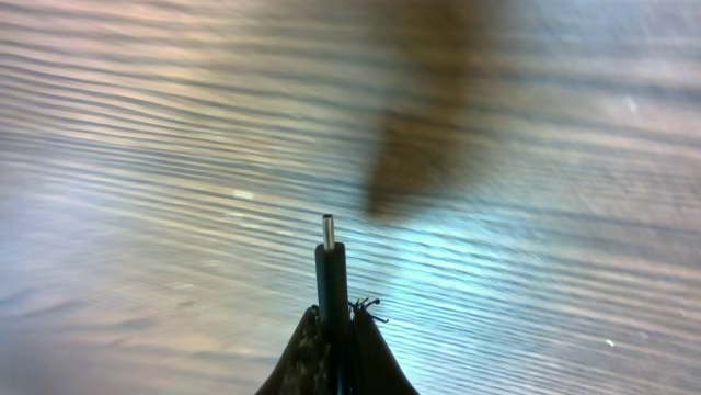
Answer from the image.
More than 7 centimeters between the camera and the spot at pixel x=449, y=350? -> Yes.
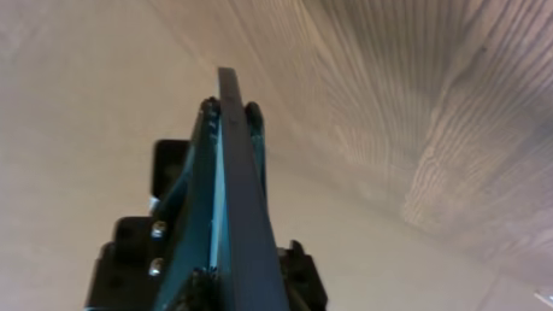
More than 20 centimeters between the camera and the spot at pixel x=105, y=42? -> Yes.
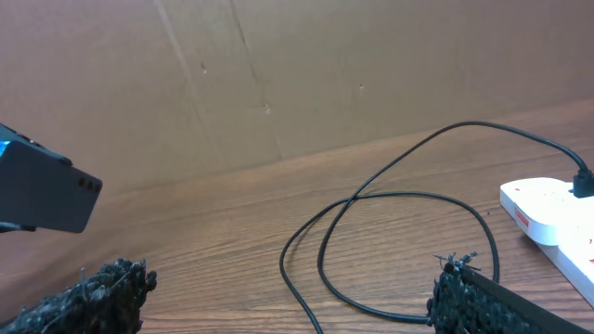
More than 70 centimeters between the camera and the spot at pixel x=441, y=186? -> No.
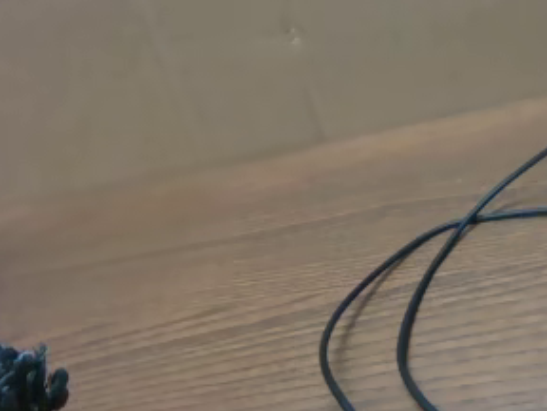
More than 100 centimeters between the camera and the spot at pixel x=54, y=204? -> No.
